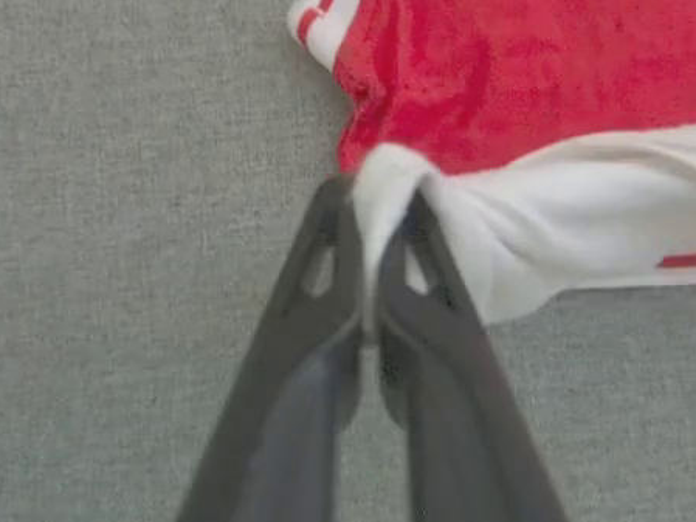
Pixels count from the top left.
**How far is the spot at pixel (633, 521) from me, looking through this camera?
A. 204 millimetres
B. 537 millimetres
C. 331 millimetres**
A

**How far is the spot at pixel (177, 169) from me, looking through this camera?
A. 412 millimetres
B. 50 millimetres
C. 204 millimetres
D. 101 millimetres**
C

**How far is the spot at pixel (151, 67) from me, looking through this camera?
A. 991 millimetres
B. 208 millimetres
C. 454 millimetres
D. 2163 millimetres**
B

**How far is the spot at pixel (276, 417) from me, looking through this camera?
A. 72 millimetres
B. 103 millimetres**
A

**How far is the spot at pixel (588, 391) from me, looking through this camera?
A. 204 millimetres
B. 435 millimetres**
A

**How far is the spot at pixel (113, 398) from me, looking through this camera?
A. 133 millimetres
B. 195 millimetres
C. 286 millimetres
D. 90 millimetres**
B

